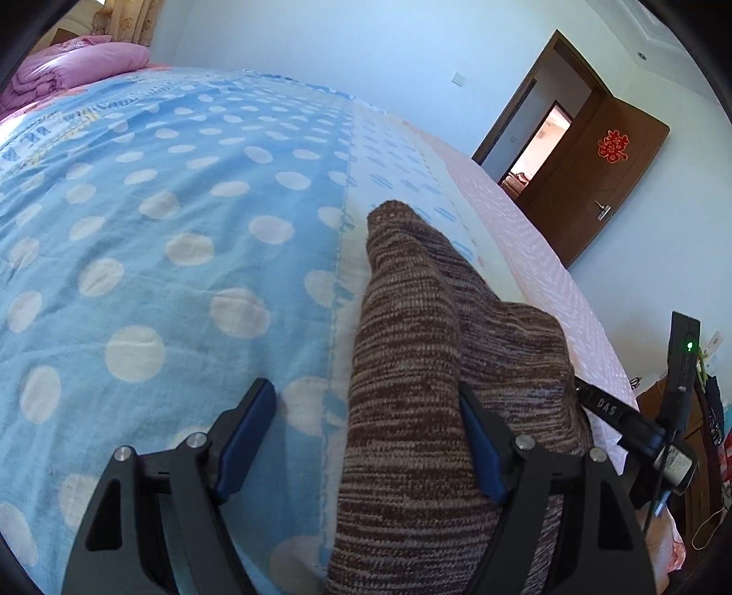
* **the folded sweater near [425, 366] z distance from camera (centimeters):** 9.9
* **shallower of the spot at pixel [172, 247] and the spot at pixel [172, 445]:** spot at pixel [172, 445]
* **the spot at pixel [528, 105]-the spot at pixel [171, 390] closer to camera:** spot at pixel [171, 390]
